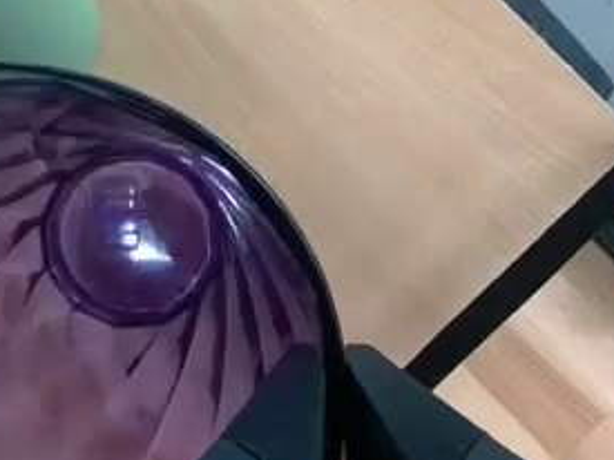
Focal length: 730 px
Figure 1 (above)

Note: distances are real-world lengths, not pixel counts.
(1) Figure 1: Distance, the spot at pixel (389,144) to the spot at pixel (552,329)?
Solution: 19.9 cm
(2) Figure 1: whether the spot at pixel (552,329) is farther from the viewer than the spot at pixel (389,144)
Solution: Yes
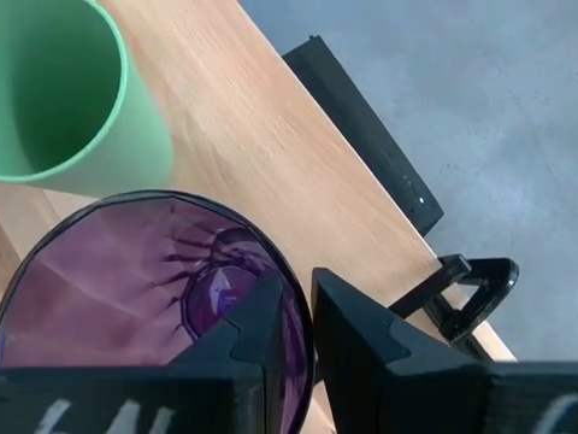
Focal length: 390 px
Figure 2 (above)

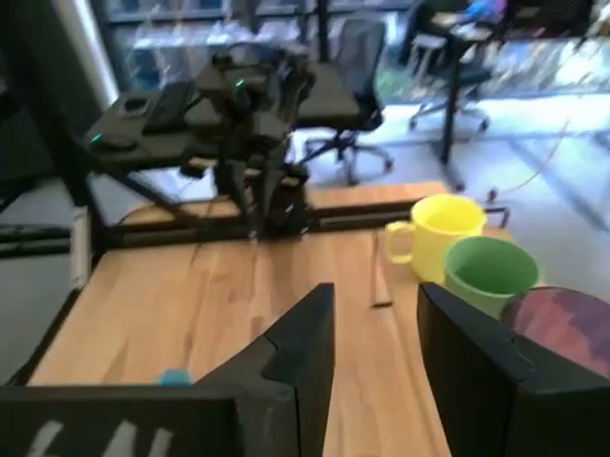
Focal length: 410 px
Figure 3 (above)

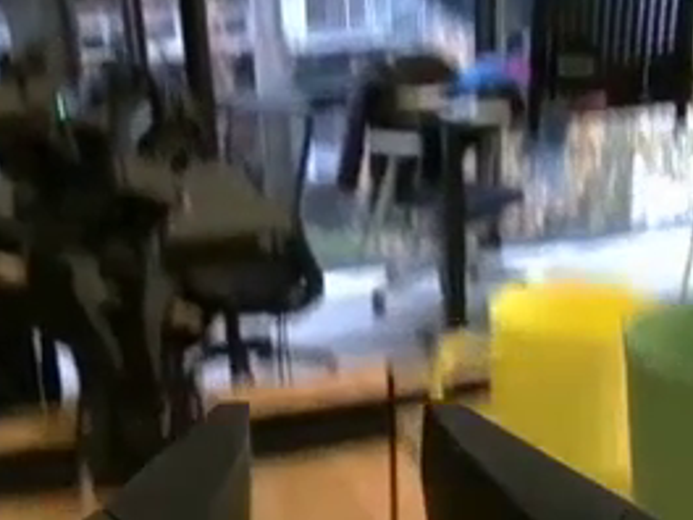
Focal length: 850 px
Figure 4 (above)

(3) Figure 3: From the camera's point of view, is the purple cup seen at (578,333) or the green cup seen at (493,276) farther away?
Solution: The green cup
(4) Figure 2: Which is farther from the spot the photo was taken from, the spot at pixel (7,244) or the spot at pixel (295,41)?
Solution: The spot at pixel (295,41)
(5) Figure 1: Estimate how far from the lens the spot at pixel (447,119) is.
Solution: 25.5 cm
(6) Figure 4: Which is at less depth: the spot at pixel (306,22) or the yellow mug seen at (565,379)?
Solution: The yellow mug seen at (565,379)
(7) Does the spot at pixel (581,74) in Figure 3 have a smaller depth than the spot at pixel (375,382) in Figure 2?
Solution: No
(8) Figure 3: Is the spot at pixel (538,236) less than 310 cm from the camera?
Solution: Yes
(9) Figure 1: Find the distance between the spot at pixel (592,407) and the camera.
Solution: 40.0 cm
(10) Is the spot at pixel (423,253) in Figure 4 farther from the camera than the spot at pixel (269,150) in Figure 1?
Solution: Yes
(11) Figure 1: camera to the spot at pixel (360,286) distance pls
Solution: 25.4 cm
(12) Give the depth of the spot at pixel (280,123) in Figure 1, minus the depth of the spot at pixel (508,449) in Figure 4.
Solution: 16.9 cm
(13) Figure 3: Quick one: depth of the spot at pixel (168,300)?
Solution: 75.0 cm
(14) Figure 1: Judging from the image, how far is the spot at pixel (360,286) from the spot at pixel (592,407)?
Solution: 21.5 cm
